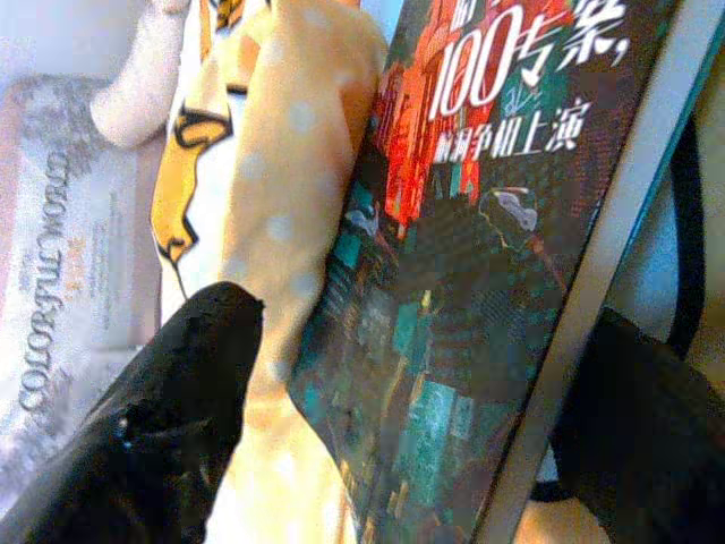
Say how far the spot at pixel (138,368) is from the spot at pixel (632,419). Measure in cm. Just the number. 7.3
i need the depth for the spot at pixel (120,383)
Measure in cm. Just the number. 6.5
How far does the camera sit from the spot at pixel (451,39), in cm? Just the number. 13.0
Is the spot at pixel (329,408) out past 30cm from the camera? no
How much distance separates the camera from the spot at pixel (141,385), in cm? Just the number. 6.4
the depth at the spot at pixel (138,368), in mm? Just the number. 67
